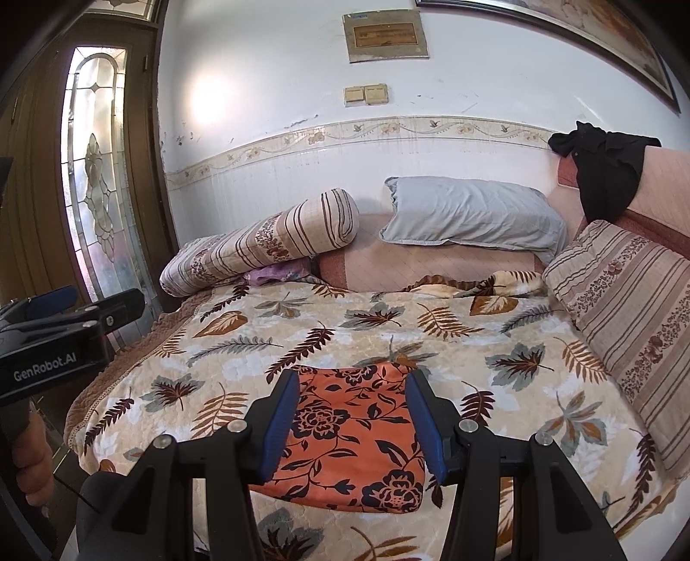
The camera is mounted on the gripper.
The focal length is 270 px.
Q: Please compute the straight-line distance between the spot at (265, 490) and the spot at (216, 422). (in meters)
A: 0.195 meters.
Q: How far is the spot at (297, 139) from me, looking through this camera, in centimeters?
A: 93.3 centimeters.
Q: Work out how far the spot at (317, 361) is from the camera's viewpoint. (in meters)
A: 0.549 meters.
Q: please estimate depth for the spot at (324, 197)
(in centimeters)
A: 73.2 centimeters.
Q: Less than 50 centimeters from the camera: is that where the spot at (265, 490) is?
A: Yep.
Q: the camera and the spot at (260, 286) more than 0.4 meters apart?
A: Yep.
